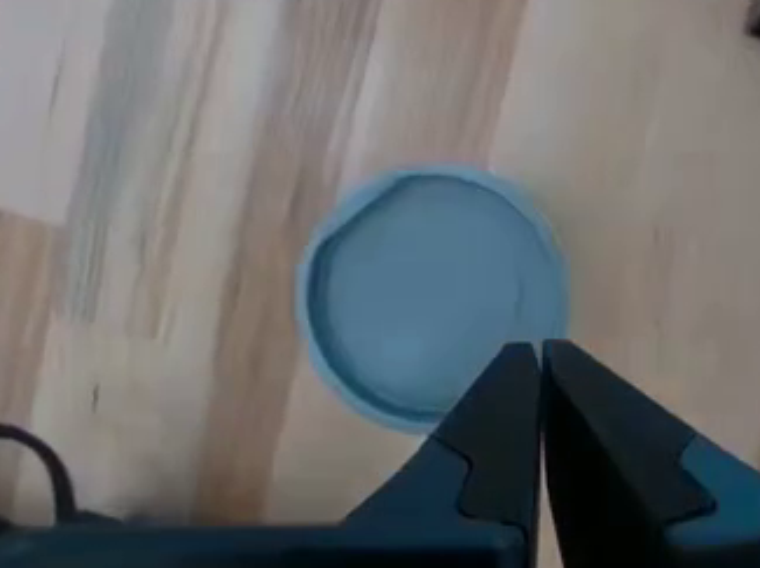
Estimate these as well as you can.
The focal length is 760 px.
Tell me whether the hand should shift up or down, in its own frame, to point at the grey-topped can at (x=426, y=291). down
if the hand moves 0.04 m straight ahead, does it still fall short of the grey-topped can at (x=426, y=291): yes
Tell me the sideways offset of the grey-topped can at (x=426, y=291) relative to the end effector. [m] 0.021 m left
